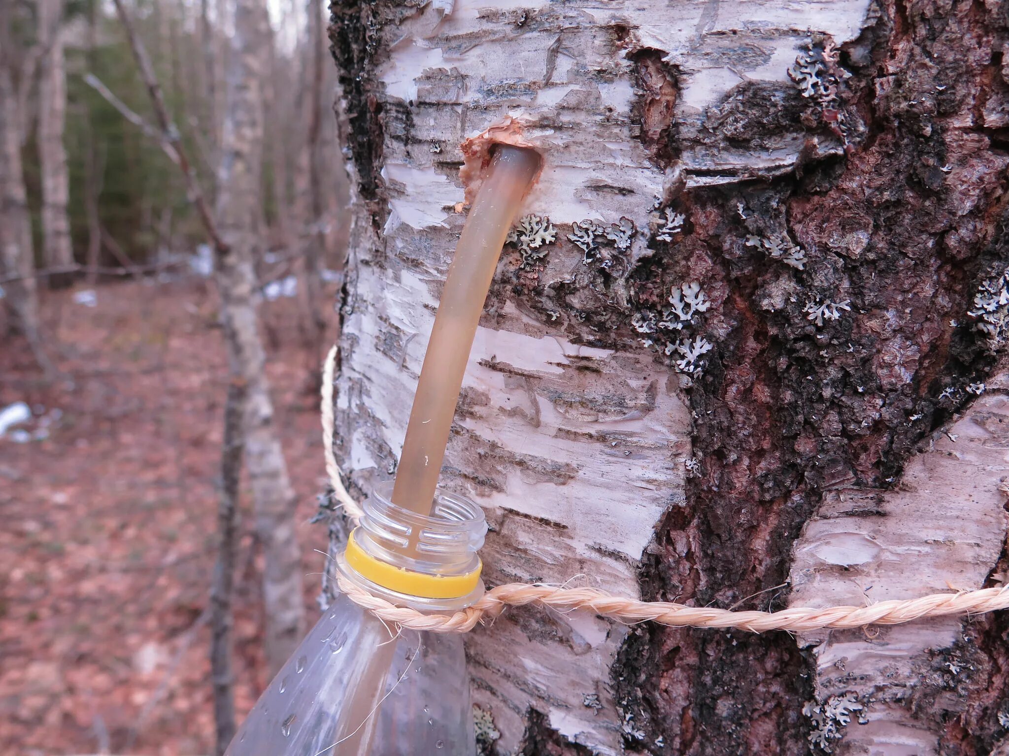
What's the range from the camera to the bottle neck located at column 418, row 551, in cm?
17.2 centimeters.

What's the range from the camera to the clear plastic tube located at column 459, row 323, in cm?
17.0 centimeters.

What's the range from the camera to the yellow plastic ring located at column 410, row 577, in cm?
16.9 centimeters.

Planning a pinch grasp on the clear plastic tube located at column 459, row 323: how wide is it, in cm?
0.8 centimeters.

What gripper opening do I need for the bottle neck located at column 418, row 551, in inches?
1.1 inches.

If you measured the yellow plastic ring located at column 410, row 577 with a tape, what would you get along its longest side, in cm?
2.8 centimeters.

